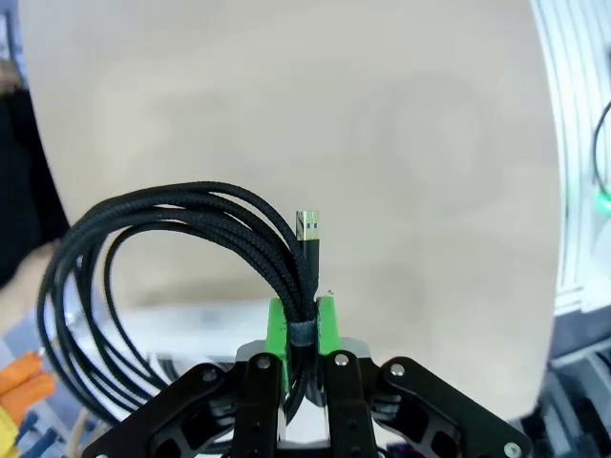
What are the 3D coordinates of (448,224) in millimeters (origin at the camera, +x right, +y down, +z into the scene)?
(145, -10, 330)

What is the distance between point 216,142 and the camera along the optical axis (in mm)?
332

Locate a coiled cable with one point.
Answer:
(191,205)

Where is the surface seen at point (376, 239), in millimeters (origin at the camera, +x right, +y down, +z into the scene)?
(73, 4, 347)

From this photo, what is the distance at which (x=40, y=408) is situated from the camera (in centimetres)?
231.8

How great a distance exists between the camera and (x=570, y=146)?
0.403 meters

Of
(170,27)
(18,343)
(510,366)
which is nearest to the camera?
(170,27)

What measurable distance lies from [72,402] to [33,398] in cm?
95.1

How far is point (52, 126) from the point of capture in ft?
1.140

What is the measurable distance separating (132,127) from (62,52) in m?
0.155

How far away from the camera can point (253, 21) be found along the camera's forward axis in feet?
0.923

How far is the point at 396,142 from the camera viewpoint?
309 mm

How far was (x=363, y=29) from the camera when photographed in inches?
10.74

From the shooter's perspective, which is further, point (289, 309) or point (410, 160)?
point (410, 160)

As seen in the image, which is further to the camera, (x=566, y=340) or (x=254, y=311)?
(x=566, y=340)

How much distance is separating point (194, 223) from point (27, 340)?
9.798 feet

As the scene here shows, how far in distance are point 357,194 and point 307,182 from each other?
0.163ft

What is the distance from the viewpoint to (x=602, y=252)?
42.5 centimetres
